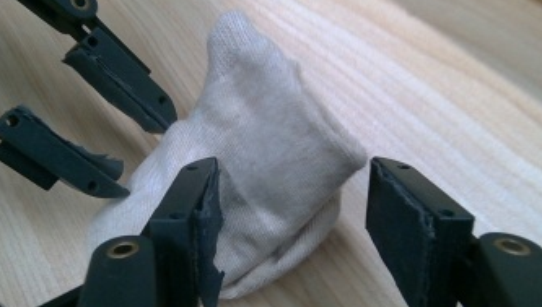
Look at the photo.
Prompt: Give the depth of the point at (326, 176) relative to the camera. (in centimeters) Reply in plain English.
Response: The point at (326, 176) appears at a camera distance of 8.8 centimeters.

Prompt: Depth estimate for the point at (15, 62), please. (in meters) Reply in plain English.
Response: The depth of the point at (15, 62) is 0.167 meters.

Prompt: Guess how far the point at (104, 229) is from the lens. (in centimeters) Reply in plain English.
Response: The point at (104, 229) is at a depth of 9.7 centimeters.

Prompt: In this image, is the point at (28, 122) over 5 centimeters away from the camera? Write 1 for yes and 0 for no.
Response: 1

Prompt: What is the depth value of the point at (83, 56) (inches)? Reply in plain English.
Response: Along the camera's viewing axis, the point at (83, 56) is 4.2 inches out.

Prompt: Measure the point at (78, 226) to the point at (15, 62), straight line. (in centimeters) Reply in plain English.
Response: The point at (78, 226) and the point at (15, 62) are 9.5 centimeters apart.

